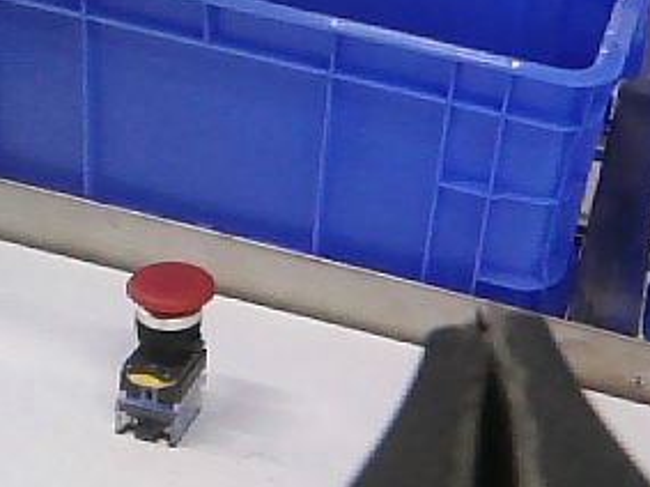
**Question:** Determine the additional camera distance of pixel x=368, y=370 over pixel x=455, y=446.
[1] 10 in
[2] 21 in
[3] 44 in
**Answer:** 2

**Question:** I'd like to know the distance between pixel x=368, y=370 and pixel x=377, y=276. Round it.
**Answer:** 2 in

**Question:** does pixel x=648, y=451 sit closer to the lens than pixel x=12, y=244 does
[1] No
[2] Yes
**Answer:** 2

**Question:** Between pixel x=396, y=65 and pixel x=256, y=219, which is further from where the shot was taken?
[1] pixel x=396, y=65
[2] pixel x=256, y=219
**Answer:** 2

